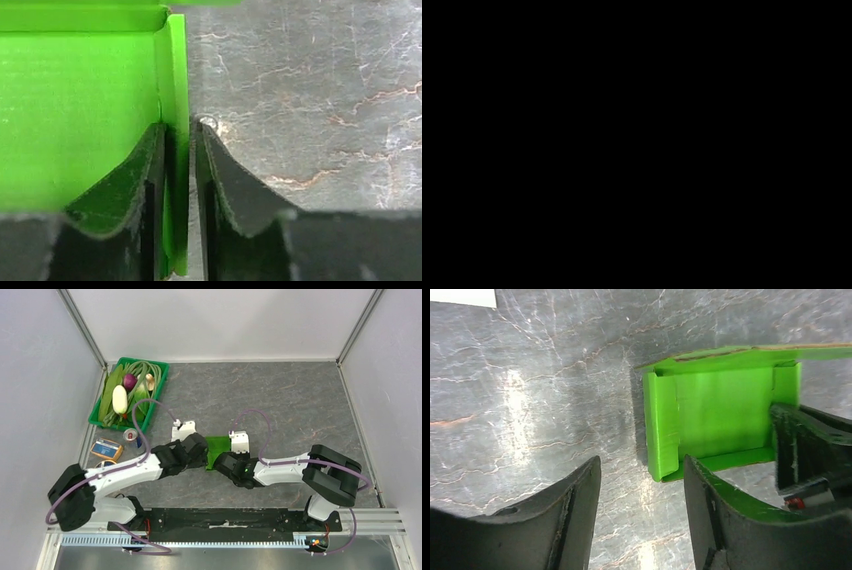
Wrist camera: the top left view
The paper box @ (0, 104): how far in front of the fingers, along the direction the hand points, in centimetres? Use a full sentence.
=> Ignoring sideways offset, the paper box @ (0, 104) is ahead of the fingertips along the gripper's pointing direction by 0.7 centimetres.
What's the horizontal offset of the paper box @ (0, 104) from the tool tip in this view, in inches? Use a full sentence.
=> To be in line with the paper box @ (0, 104), the fingertips should slide 2.4 inches left.
